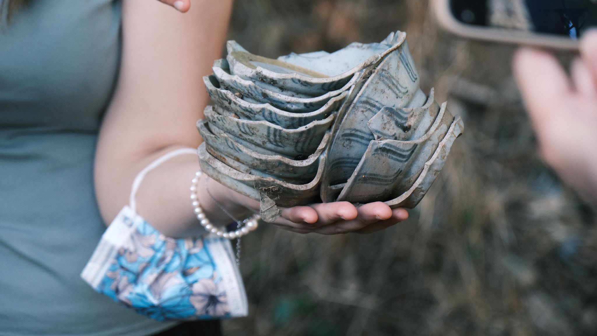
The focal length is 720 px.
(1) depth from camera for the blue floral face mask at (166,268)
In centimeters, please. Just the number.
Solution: 62
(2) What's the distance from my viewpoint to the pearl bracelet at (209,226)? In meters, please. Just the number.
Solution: 0.59
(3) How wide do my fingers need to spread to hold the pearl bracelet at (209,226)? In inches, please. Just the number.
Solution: 2
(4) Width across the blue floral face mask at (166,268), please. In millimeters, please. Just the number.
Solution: 147
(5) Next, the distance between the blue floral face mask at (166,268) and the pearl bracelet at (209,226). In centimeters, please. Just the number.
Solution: 6
